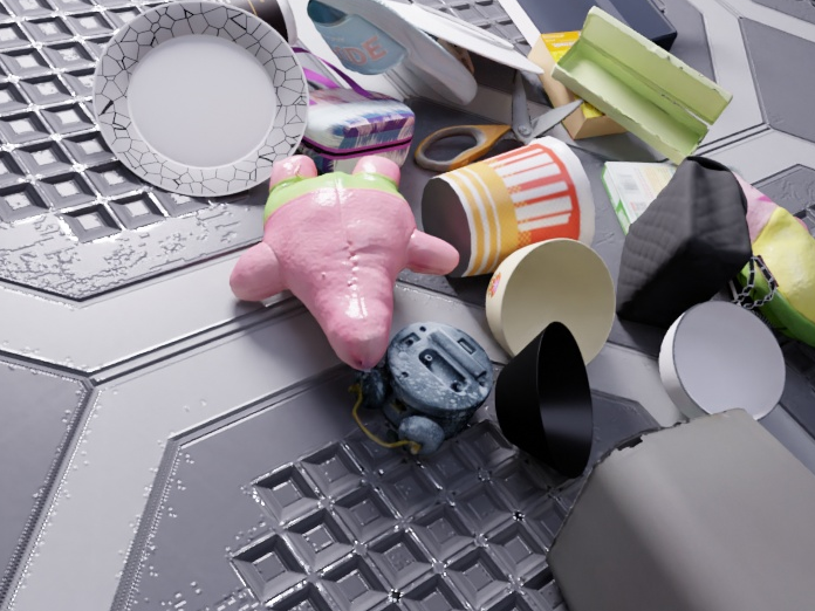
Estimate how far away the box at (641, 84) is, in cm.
120.1
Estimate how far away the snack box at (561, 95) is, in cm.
125.7
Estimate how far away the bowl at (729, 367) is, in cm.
96.5
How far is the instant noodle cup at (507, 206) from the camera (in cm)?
99.5
